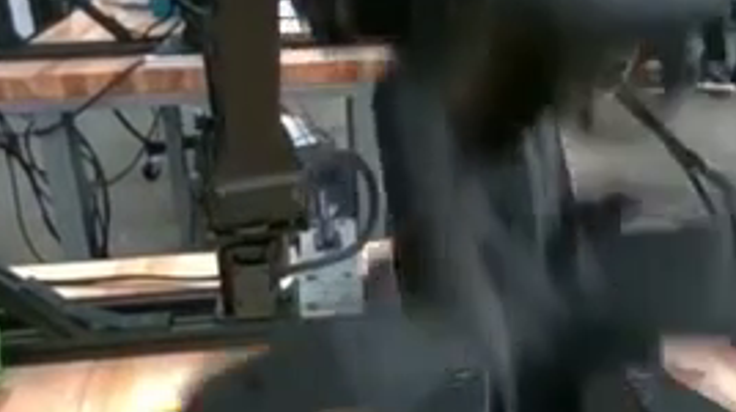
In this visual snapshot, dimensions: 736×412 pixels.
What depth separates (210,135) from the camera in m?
0.64

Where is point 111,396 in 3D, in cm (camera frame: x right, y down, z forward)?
(-18.1, 13.7, 66.0)

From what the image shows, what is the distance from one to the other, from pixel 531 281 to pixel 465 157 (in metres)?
0.04

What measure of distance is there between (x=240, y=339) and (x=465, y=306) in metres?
0.51

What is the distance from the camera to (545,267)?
22.1cm

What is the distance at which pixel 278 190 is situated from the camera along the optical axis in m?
0.66

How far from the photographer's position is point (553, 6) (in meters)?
0.19

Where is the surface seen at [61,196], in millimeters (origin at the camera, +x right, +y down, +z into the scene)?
(-583, -15, 1827)

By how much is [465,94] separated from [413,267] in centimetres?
4.9

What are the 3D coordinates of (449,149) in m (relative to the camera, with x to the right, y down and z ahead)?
(0.021, -0.014, 0.231)

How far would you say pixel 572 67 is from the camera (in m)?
0.20

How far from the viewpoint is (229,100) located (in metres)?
0.58

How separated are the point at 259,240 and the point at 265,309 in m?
0.06

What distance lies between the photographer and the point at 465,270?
0.23 m

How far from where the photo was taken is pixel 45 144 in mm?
1802

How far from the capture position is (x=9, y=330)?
715mm
